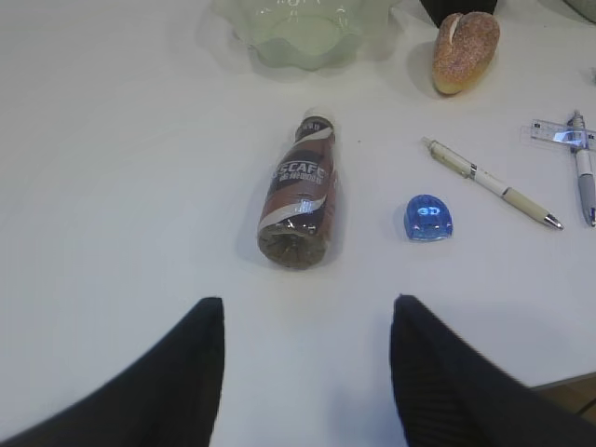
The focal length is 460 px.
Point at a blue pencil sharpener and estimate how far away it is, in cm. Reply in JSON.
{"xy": [426, 219], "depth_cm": 38.1}
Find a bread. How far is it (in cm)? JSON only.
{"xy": [468, 37], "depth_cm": 46.6}
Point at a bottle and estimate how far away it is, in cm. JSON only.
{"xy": [299, 209], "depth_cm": 33.4}
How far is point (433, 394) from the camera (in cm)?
8.9
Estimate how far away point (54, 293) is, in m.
0.364
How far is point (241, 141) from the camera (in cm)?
46.4
